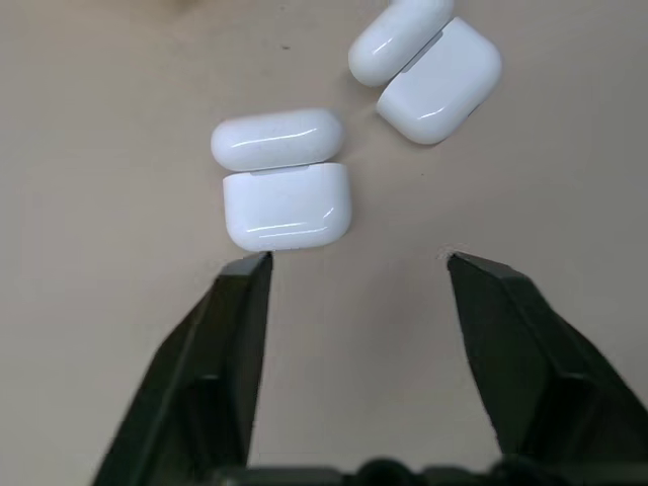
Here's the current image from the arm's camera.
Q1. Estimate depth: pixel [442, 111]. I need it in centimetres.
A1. About 13.3 cm.

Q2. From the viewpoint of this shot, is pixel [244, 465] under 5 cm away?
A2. no

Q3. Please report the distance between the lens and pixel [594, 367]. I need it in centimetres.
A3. 6.4 cm from the camera.

